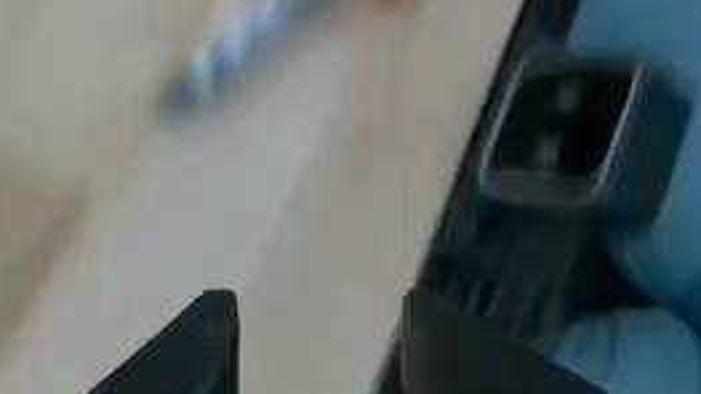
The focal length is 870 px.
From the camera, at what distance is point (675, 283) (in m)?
0.69

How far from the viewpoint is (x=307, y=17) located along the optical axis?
9.48 inches

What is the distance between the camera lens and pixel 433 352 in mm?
92

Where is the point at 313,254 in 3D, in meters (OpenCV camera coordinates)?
(-0.011, 0.016, 0.246)

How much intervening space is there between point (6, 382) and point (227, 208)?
71 mm

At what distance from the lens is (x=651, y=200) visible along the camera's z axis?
0.783 ft

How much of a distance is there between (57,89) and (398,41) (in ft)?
0.34

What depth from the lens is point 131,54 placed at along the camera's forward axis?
213mm

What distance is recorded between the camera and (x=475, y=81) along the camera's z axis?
27.7 cm

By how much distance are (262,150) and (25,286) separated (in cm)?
7.3

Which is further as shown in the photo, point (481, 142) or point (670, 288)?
point (670, 288)

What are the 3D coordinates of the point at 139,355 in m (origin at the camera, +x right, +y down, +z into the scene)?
(-0.021, 0.016, 0.083)

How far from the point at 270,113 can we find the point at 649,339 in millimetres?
507

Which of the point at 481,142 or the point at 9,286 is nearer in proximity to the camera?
the point at 9,286

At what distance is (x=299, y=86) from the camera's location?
241 mm

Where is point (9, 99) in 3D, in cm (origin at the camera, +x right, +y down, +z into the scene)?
(-8.1, -2.3, 19.7)

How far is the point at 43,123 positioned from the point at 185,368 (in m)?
0.14

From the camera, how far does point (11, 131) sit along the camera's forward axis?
19.8cm

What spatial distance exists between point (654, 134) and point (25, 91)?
0.16 metres

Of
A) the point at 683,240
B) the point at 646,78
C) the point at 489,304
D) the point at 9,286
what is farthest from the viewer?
the point at 683,240

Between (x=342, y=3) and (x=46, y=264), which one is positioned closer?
(x=46, y=264)

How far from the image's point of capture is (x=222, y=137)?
0.23m

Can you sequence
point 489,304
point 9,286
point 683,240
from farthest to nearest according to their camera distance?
point 683,240
point 489,304
point 9,286
